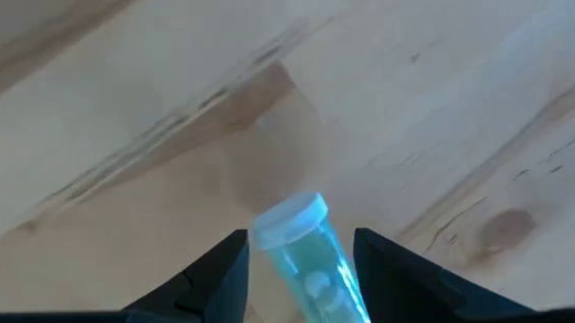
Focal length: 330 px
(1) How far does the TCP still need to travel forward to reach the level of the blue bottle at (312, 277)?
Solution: 0.2 inches
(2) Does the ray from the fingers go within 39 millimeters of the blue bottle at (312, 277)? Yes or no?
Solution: Yes
